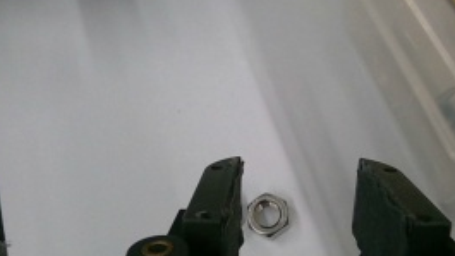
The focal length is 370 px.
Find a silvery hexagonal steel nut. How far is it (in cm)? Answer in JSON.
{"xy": [268, 229], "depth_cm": 19.3}
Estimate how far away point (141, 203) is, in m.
0.214
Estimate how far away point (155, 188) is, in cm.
21.6
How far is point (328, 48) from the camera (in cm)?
23.3
